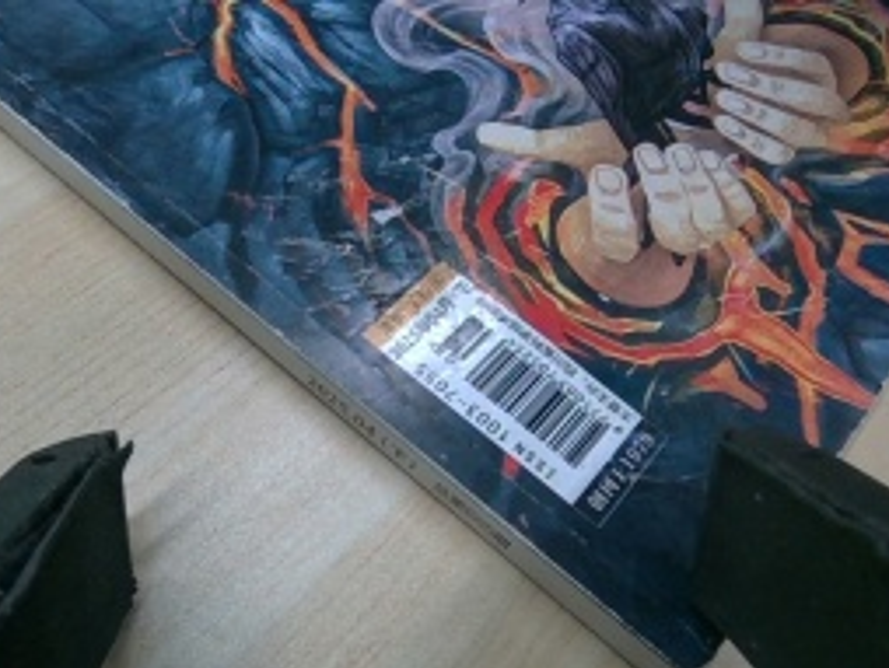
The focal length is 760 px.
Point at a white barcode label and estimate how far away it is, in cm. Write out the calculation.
Pixel: (460, 340)
Edges: (404, 298), (606, 459)
Span in the image = √((606 - 404)² + (459 - 298)²) = 258 px
Actual span ≈ 3.9 cm
Depth = focal length · actual span / span in the image = 760 · 3.9 / 258 = 11.5 cm
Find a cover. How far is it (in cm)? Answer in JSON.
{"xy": [582, 225], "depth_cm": 13.0}
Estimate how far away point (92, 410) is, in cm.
11.3
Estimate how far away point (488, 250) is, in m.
0.126
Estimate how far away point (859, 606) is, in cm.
6.7
